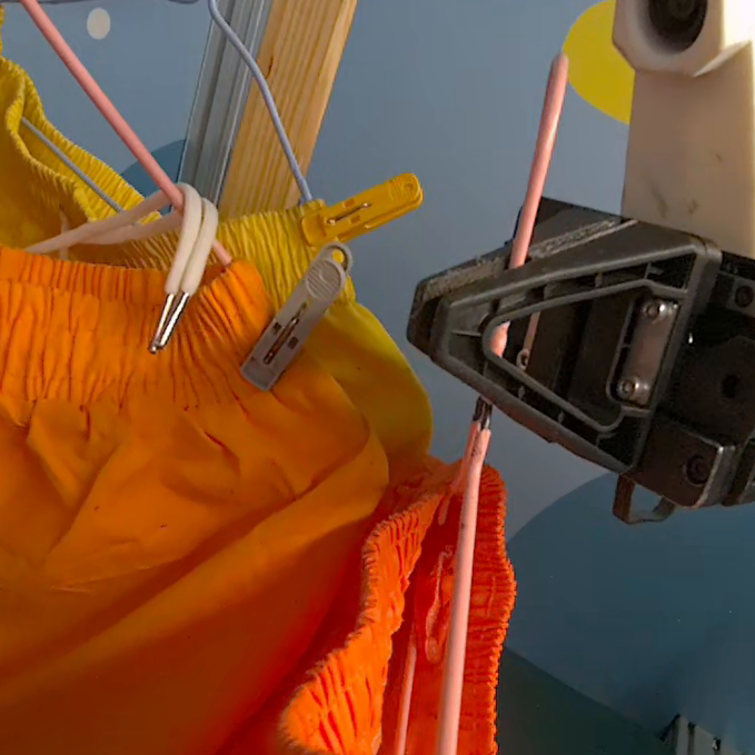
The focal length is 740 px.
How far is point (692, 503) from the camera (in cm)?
20.7
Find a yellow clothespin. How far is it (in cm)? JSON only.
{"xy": [385, 202], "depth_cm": 33.4}
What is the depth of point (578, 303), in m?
0.20
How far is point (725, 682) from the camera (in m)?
0.79
